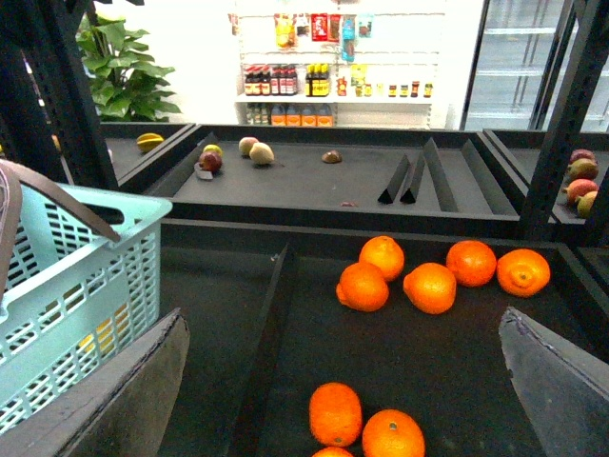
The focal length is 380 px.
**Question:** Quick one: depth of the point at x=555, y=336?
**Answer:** 8.4 centimeters

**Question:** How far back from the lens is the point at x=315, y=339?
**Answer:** 65.9 centimeters

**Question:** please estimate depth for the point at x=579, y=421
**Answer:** 7.4 centimeters

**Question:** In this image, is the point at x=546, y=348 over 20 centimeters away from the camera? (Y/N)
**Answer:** N

